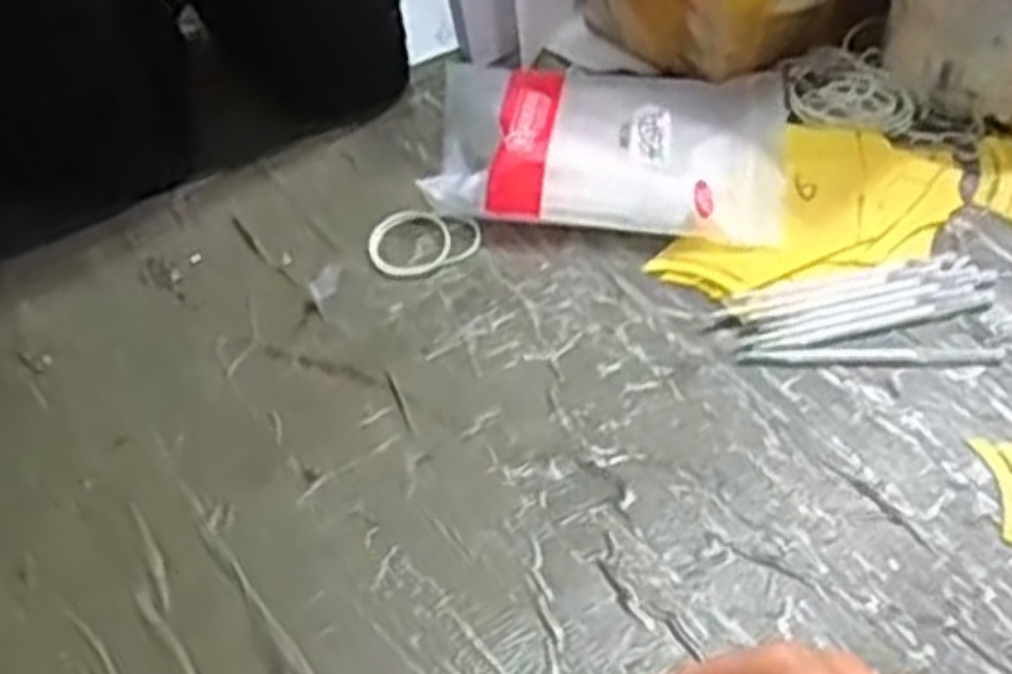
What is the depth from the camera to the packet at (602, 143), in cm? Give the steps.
Opposite edges: (417, 181), (784, 190)
Real size across the line of sight ≈ 18.6 cm
Apparent size = sqrt((784 - 417)^2 + (190 - 181)^2) = 367 px
Focal length ≈ 1210 px
Depth = focal length * real size / apparent size = 1210 * 18.6 / 367 = 61.3 cm
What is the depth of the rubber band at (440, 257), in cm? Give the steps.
Opposite edges: (365, 245), (482, 244)
Real size across the line of sight ≈ 5.7 cm
Apparent size = sqrt((482 - 365)^2 + (245 - 244)^2) = 117 px
Depth = focal length * real size / apparent size = 1210 * 5.7 / 117 = 58.9 cm
